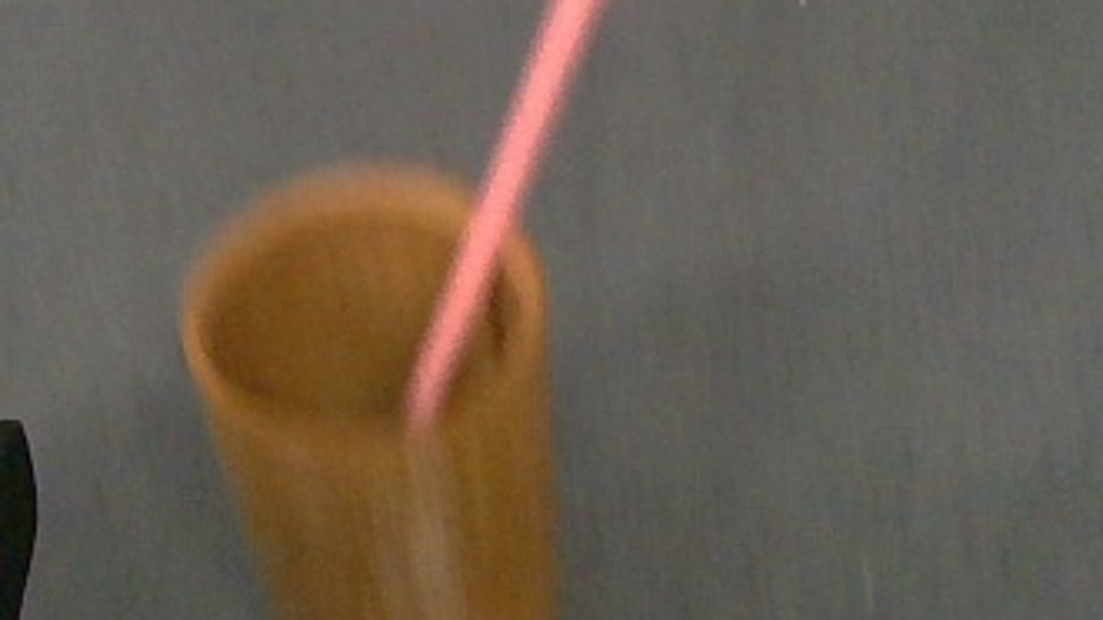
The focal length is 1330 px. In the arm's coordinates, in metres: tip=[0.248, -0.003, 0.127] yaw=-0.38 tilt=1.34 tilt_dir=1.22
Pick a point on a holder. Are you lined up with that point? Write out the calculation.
Holder: pixel (384, 515)
Where the gripper would land if lowered straight down: below the picture
Gap right in the picture ≈ -0.034 m
Gap up in the picture ≈ 0.091 m
Picture right, in the arm's axes = (cos(yaw), sin(yaw)) = (cos(-0.38), sin(-0.38)) = (0.929, -0.371)
Picture up, in the arm's axes = (-sin(yaw), cos(yaw)) = (0.371, 0.929)
Move = gap right × picture right + gap up × picture up = -0.034 × (0.929, -0.371) + 0.091 × (0.371, 0.929) = (0.002, 0.097) m
Target = tip + move = (0.248, -0.003) + (0.002, 0.097) = (0.250, 0.094) m
Length of the move = √(0.002² + 0.097²) = 0.097 m
Lined up (within 0.02 m)? 0.097 ≥ 0.02, so no
